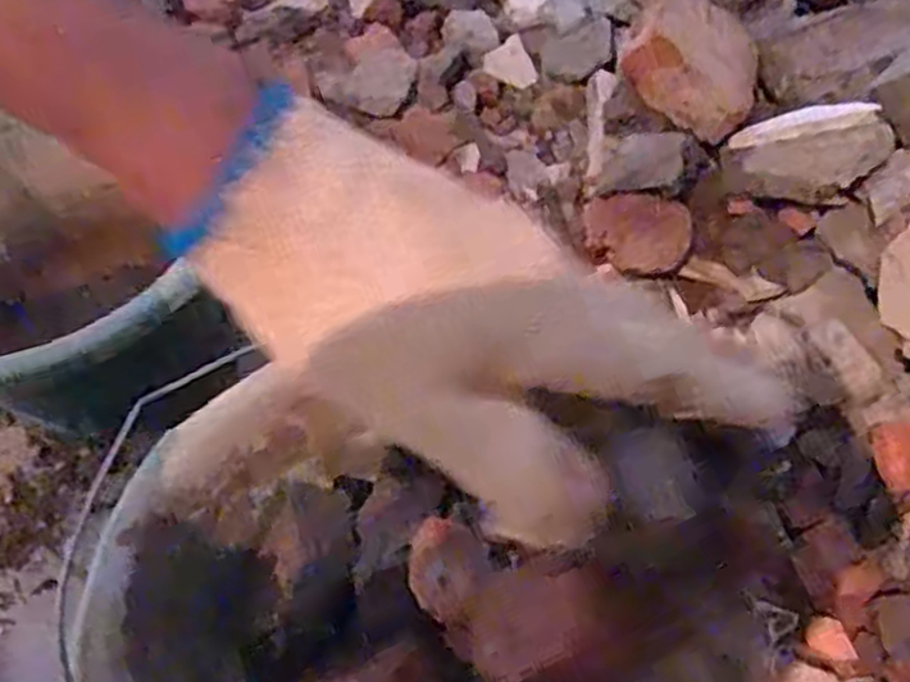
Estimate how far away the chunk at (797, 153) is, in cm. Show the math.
Endpoints: (724, 184), (893, 131)
Real span ~ 10.8 cm
Apparent span = sqrt((893 - 724)**2 + (184 - 131)**2) = 177 px
Focal length ~ 880 px
Depth = focal length * real span / apparent span = 880 * 10.8 / 177 = 53.7 cm
